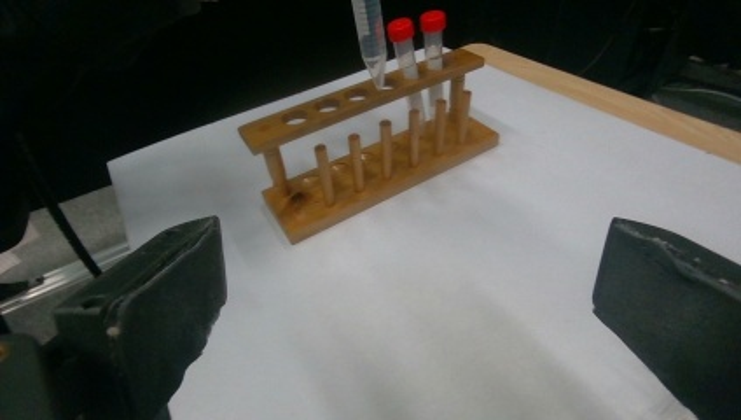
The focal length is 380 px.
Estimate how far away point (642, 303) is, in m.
0.075
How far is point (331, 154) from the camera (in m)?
0.419
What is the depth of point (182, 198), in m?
0.382
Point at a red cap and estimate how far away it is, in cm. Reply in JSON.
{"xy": [434, 21], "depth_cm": 32.5}
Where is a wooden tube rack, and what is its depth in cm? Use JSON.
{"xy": [315, 198], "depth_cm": 34.3}
